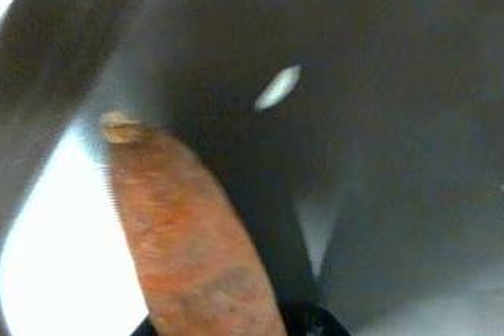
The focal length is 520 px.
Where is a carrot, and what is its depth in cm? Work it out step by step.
Pixel: (203, 278)
Endpoints: (144, 296), (259, 259)
Size in pixels = √((259 − 144)² + (296 − 259)²) = 121 px
True size ≈ 1.8 cm
Depth = focal length × true size ÷ size in pixels = 520 × 1.8 ÷ 121 = 7.7 cm
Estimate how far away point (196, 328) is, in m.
0.075
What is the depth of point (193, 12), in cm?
7.0
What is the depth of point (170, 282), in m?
0.075
